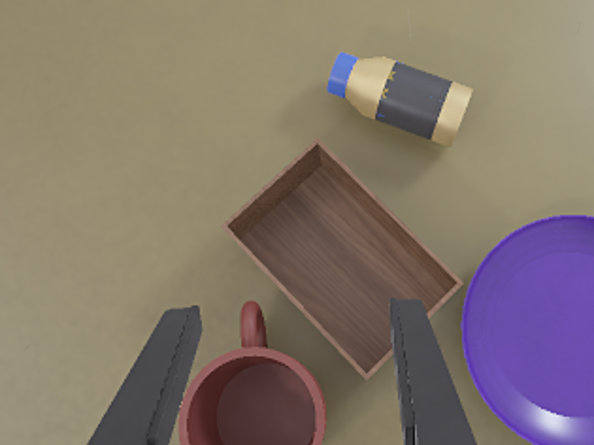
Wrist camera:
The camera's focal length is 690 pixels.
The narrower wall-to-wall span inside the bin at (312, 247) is 7.9 cm.
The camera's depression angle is 77°.
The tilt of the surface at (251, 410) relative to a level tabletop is 0°.
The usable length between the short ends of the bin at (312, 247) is 12.8 cm.
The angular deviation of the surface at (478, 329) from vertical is 58°.
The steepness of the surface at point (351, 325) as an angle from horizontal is 0°.
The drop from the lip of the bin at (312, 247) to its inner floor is 4.9 cm.
